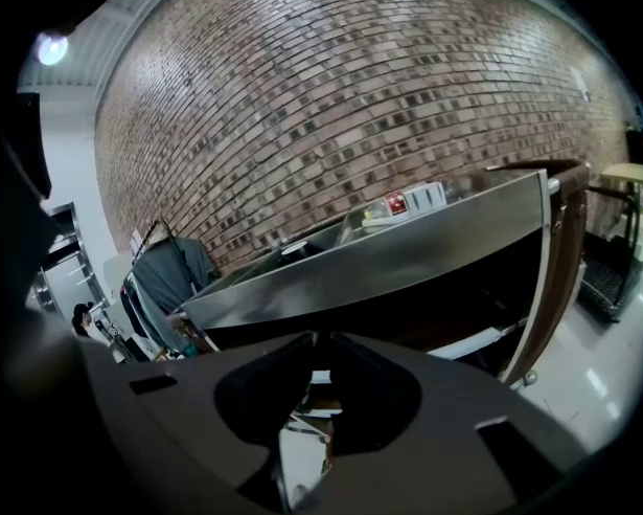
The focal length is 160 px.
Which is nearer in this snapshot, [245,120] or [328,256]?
[328,256]

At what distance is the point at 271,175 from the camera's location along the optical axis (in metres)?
0.644

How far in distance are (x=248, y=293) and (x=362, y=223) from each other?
1.538ft

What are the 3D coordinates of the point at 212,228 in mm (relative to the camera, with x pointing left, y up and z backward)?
(646, 167, -819)

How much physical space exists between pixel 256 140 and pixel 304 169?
277 millimetres

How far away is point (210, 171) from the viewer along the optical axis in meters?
0.683

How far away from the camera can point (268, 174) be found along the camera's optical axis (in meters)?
0.645

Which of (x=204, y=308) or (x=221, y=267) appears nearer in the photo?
(x=204, y=308)

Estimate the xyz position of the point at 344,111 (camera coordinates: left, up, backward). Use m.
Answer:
(-0.092, 0.584, -0.488)

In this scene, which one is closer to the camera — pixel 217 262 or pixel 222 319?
pixel 222 319

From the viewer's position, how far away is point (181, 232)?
2.931 feet

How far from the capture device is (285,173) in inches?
24.83

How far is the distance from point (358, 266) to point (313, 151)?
0.601 metres

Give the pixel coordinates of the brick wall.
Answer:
(331, 112)

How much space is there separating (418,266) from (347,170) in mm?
552

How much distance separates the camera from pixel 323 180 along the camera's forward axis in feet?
2.026

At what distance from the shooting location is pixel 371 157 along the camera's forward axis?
54.7 centimetres

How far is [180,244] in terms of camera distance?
73.9 cm
